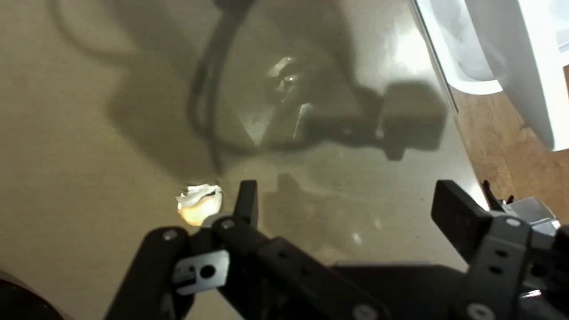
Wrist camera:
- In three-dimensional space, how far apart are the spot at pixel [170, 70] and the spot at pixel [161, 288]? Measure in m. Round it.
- roughly 0.14 m
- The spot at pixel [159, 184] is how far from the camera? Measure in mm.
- roughly 234 mm
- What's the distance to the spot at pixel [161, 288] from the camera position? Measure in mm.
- roughly 84 mm
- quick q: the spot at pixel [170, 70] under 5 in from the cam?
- no
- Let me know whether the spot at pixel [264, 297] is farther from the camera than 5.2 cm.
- yes
